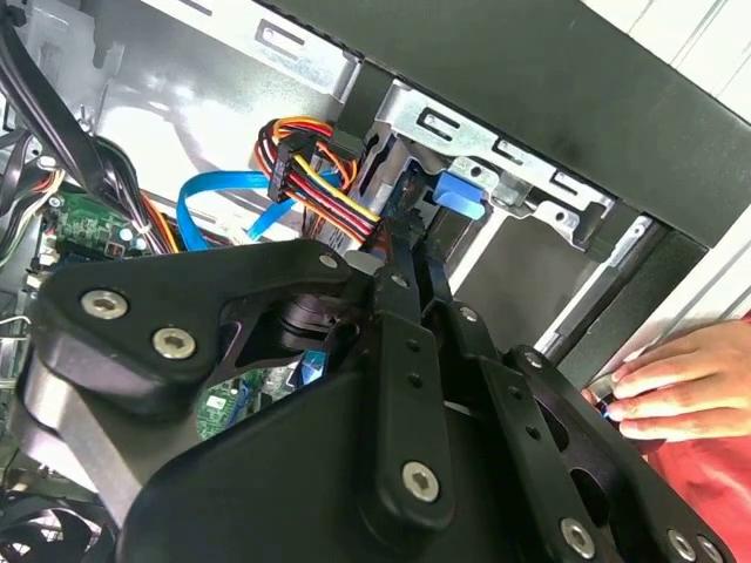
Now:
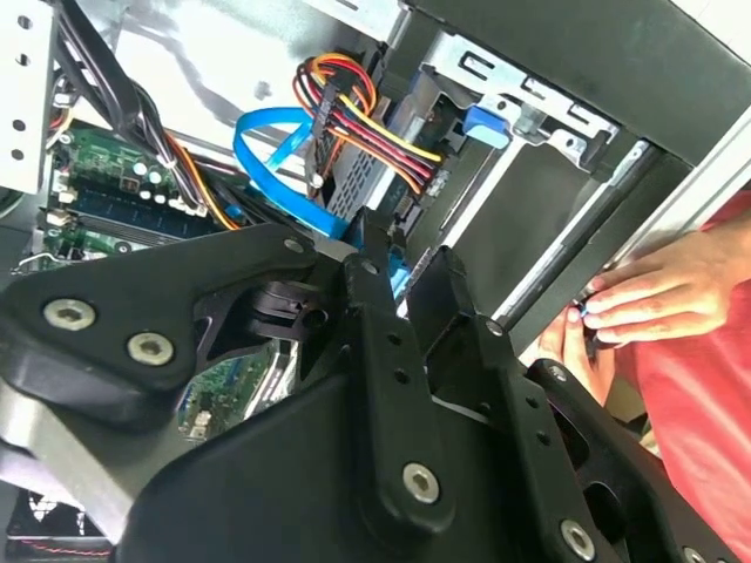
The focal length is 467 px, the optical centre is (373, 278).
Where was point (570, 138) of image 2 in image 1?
[560, 212]
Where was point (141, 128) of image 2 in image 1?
[114, 190]
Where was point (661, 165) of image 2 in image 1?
[668, 245]
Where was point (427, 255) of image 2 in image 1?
hidden
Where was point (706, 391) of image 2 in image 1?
out of view
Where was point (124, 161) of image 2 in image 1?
[113, 226]
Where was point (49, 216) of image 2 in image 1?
[30, 278]
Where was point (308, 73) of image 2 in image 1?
[269, 136]
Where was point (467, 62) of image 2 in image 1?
[427, 120]
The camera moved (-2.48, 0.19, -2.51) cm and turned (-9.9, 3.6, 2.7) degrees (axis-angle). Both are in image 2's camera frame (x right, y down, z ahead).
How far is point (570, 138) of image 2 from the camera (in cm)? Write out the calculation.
Match in image 1: (560, 212)
Lens distortion: small
With the camera's turn undone = (560, 212) rotated by (9.9, -3.6, -2.7) degrees = (528, 121)
Parallax in x = 528 - 570 = -42 px
Pixels from centre = 528 - 373 = 155 px
Depth = (focal length * move right - pixels from centre * move ahead) / parallax = (467 * (-2.48) - 155 * (-2.51)) / (-42) = (-1158.16 - (-389.05)) / (-42) = -769.11 / (-42) = 18.3 cm
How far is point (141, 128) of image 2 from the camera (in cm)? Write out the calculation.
Match in image 1: (114, 190)
Lens distortion: small
With the camera's turn undone = (114, 190) rotated by (9.9, -3.6, -2.7) degrees = (54, 112)
Parallax in x = 54 - 141 = -87 px
Pixels from centre = 54 - 373 = -319 px
Depth = (focal length * move right - pixels from centre * move ahead) / parallax = (467 * (-2.48) - (-319) * (-2.51)) / (-87) = (-1158.16 - 800.69) / (-87) = -1958.85 / (-87) = 22.5 cm
